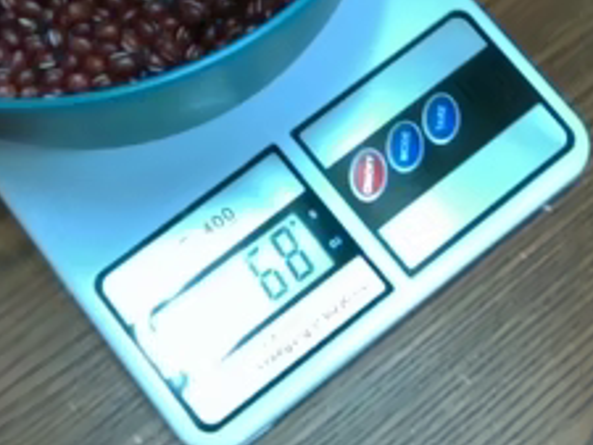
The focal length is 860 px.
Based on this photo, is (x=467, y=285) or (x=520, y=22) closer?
(x=467, y=285)

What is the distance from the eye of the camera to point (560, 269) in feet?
0.873

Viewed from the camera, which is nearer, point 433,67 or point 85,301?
point 85,301

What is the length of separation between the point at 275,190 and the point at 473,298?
6.9cm

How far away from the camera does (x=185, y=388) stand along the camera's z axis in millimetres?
237

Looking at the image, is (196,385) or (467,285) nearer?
(196,385)

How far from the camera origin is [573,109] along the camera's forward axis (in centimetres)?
28.4

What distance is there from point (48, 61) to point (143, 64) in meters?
0.027

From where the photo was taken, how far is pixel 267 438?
0.816ft

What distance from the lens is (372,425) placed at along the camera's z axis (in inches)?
9.85

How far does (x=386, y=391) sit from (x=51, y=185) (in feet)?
0.382

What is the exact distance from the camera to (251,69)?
195 millimetres

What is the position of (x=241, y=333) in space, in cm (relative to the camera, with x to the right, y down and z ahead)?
(-1.6, 3.1, 24.2)

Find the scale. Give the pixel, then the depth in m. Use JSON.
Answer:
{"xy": [454, 161], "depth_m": 0.259}

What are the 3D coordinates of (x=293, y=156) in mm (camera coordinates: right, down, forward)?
(-1, -19, 256)

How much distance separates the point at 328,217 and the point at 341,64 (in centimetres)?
4.9

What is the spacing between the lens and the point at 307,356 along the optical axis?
242mm

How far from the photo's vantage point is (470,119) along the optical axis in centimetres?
26.3
